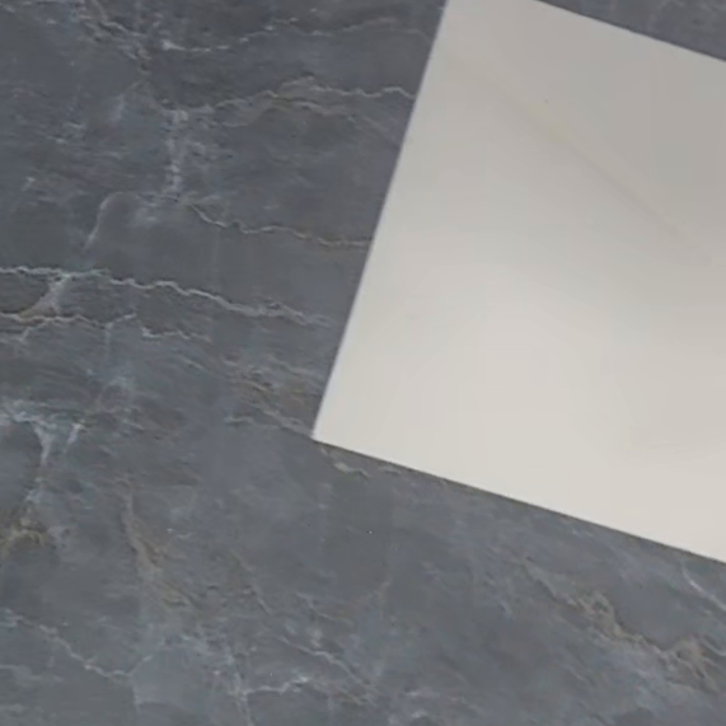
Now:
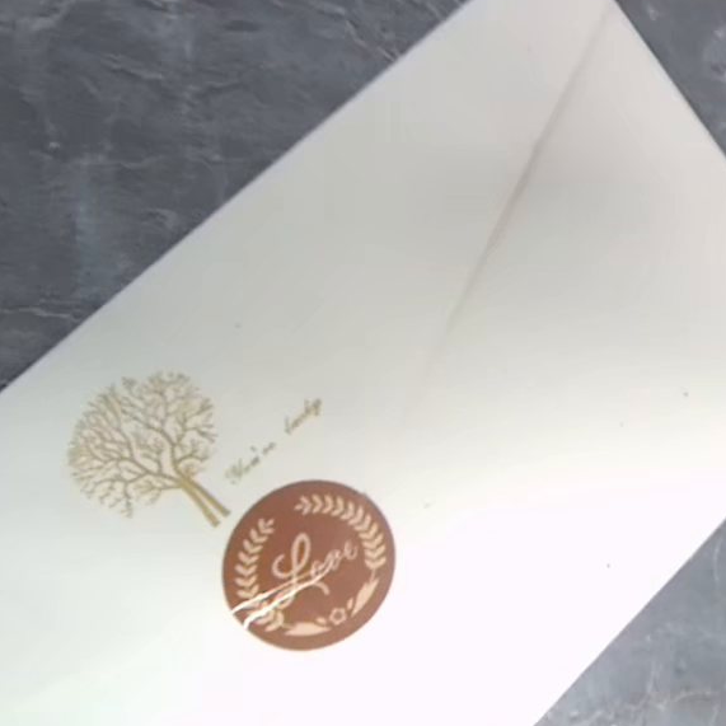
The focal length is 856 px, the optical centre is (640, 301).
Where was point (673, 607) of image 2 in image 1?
out of view
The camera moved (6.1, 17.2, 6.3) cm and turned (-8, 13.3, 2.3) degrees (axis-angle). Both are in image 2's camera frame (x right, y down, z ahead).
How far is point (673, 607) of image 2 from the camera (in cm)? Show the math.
In image 1: out of view, so can't triangulate
Estimated depth: about 18.3 cm
